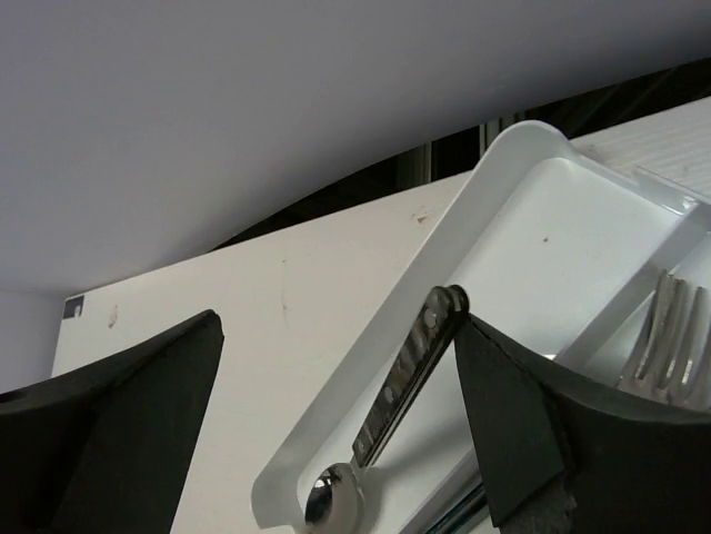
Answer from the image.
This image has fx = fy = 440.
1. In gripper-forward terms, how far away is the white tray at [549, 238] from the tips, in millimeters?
62 mm in the pointing direction.
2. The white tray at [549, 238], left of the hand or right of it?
Right, that's it.
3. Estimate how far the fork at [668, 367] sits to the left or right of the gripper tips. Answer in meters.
Looks like 0.12 m right.
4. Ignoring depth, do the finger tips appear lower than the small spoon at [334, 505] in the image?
No.
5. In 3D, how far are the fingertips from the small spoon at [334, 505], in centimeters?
14 cm in a straight line.
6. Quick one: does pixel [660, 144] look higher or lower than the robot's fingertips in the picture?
Pixel [660, 144] is higher in the picture.
